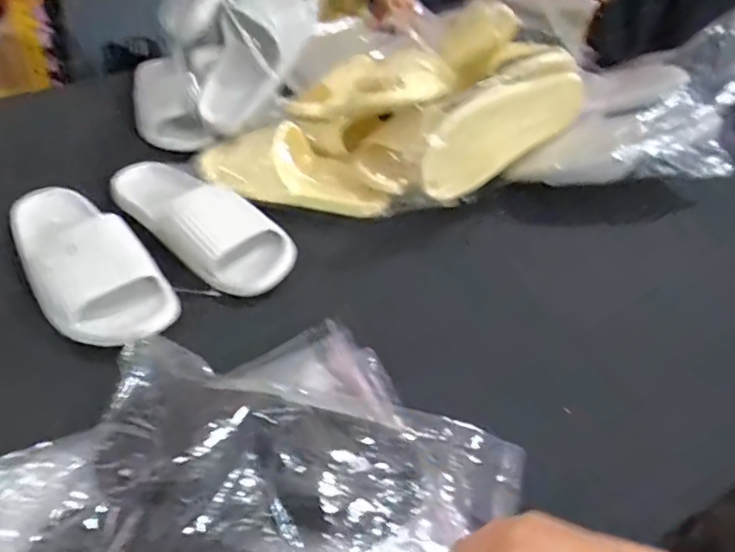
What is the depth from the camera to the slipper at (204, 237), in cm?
65.6
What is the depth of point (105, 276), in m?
0.581
